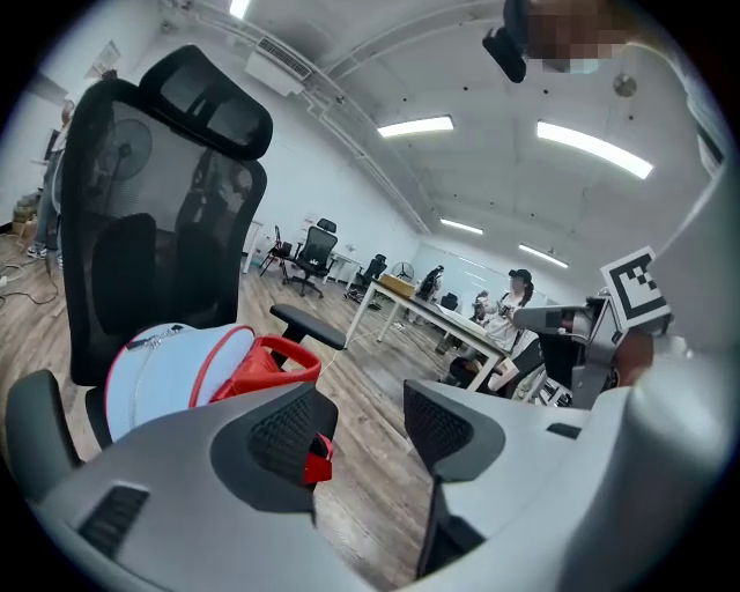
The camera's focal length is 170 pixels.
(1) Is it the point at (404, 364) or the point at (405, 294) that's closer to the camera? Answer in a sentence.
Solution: It looks like the point at (405, 294) is nearer.
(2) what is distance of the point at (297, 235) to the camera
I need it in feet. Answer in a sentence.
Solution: The camera is 10.8 ft from the point at (297, 235).
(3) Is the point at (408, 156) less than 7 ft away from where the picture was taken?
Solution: No.
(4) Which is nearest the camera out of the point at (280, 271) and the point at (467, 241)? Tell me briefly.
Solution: The point at (280, 271), by the look of it.
